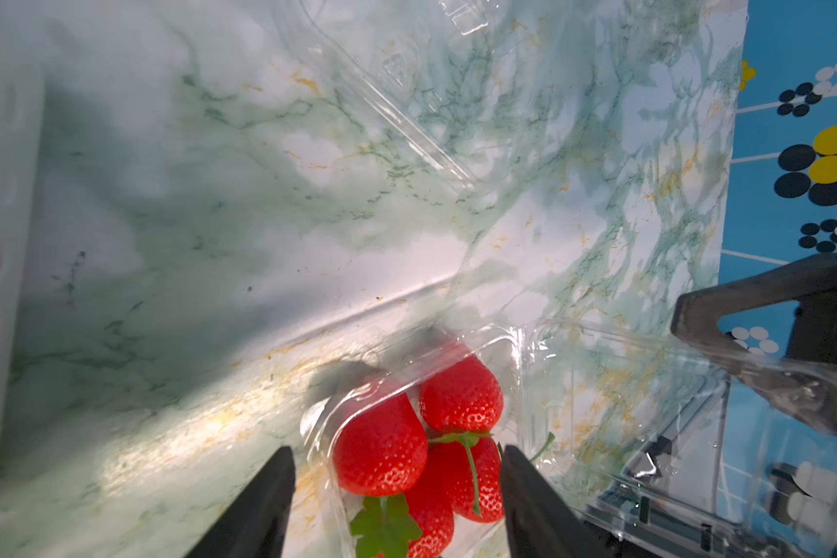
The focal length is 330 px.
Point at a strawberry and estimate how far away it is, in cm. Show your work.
Location: (380, 449)
Endpoints: (337, 474), (424, 431)
Size in the image = √((424 - 337)² + (474 - 431)²) = 97 px
Real size ≈ 4.0 cm
Depth = focal length · real size / size in the image = 330 · 4.0 / 97 = 13.6 cm
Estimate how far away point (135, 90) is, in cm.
9.5
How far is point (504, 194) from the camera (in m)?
0.183
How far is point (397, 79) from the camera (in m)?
0.139
